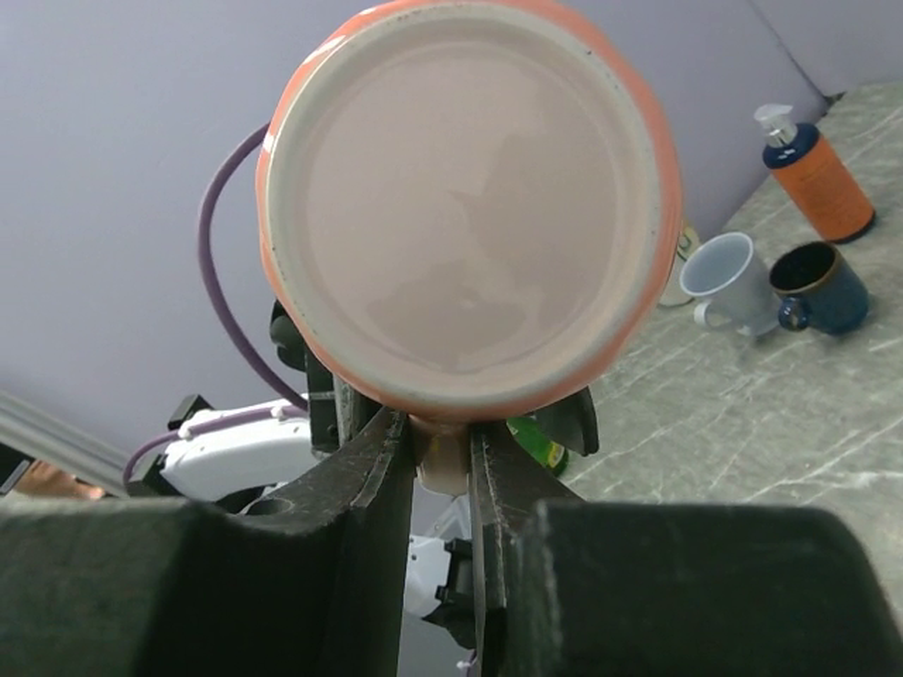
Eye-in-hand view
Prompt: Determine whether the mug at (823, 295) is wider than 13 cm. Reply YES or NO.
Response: NO

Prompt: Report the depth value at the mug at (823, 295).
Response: 50.9 cm

